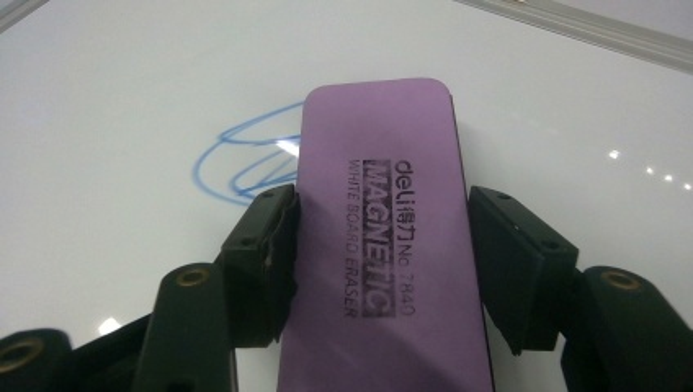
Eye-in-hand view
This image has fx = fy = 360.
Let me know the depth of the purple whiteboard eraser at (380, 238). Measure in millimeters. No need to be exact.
I'd say 86 mm.

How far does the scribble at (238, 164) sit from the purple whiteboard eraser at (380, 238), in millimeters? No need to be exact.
~87 mm

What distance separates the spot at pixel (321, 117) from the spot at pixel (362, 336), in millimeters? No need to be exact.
approx 61 mm

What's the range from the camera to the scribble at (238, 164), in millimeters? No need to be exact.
I'd say 150 mm.

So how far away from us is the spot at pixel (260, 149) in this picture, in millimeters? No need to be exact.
Maybe 152 mm.

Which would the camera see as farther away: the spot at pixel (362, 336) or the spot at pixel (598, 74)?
I think the spot at pixel (598, 74).

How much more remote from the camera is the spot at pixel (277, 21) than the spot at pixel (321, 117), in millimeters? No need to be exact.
My estimate is 84 mm.

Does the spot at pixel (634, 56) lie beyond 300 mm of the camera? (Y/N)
N

